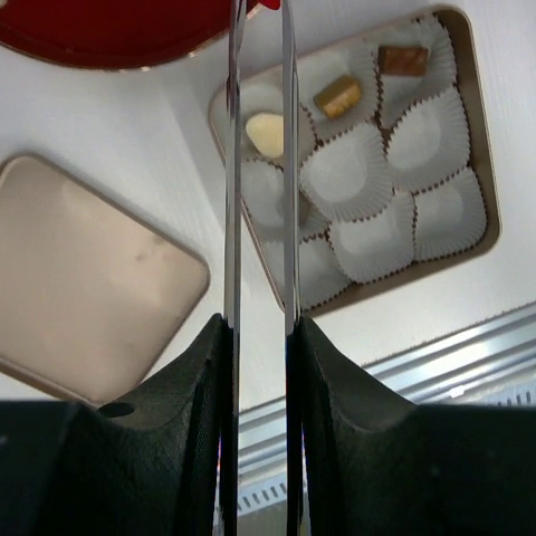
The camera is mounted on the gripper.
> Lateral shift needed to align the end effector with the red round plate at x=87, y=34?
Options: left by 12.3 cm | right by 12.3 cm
left by 12.3 cm
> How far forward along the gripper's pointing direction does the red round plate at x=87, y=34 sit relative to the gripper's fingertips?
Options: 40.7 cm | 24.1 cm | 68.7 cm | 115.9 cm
24.1 cm
